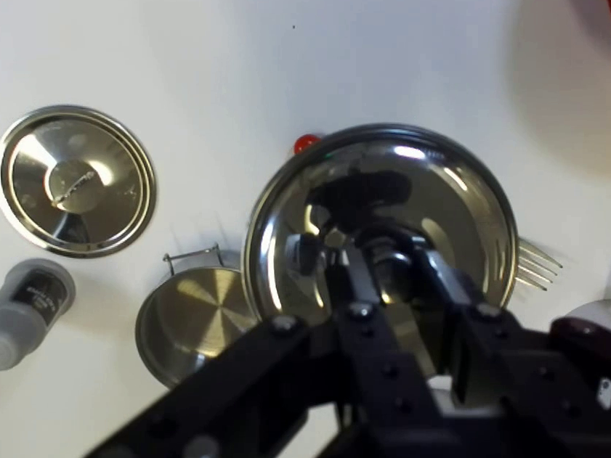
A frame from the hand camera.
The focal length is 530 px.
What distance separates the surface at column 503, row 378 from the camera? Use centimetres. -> 10.6 cm
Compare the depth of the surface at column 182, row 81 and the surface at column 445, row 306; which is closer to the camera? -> the surface at column 445, row 306
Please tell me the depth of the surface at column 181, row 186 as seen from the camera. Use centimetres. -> 33.5 cm
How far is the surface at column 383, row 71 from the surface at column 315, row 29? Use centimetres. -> 4.6 cm
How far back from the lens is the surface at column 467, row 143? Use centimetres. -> 33.1 cm
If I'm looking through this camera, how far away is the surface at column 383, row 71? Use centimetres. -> 31.3 cm
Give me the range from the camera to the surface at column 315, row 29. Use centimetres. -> 30.3 cm
